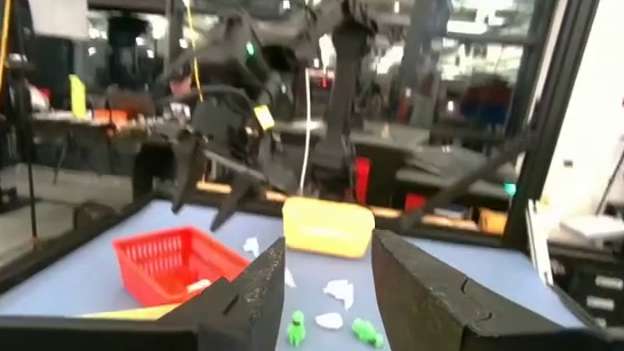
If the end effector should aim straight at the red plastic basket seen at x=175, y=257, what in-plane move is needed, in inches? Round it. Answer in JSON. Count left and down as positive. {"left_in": 7, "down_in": 8}
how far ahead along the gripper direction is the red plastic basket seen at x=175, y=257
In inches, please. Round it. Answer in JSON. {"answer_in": 14}
